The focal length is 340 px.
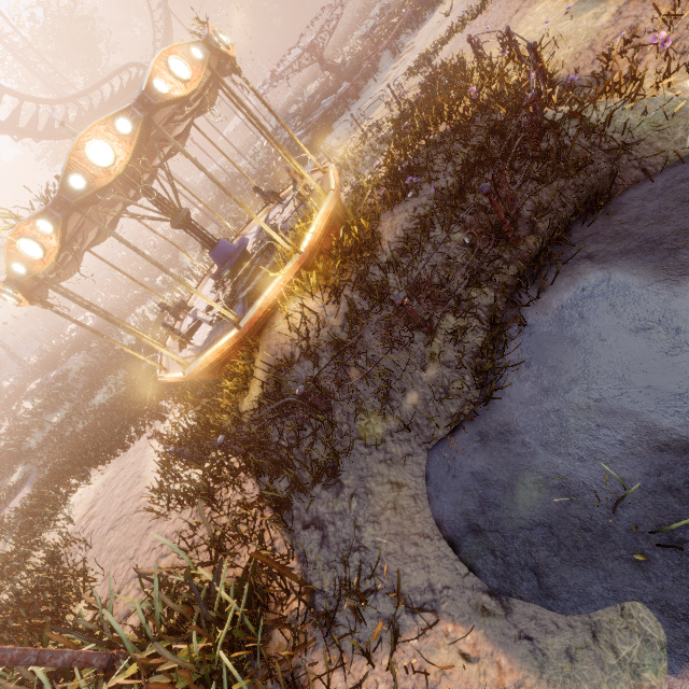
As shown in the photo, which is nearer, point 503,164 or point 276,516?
point 276,516

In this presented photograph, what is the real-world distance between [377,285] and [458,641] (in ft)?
15.6

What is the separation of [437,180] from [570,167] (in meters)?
2.51

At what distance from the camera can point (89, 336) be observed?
2852 cm

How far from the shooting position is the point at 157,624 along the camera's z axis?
4.34 meters

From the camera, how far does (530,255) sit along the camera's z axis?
542cm

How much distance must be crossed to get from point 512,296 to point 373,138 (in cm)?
1025

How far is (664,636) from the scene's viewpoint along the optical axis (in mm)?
2584

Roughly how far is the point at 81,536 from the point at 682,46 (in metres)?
14.5

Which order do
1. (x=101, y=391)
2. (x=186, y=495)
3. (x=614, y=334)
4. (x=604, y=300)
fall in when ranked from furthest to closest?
(x=101, y=391), (x=186, y=495), (x=604, y=300), (x=614, y=334)

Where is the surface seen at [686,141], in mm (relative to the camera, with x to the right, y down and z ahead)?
(4604, -2734, 4641)

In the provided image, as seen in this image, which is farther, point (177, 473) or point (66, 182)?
point (177, 473)

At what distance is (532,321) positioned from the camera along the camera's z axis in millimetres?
4812

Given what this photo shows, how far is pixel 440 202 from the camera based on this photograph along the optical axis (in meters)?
6.02

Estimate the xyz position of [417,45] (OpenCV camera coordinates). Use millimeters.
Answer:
(3698, -15203, 17531)

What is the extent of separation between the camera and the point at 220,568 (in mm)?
4426

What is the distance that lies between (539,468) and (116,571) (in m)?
7.28

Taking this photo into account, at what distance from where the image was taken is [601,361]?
12.9ft

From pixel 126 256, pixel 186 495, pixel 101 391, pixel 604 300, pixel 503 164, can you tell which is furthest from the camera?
pixel 126 256

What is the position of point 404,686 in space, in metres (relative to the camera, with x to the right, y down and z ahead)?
(0.52, 2.96, 2.98)

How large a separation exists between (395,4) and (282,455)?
4525 centimetres

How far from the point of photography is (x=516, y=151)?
19.2 ft
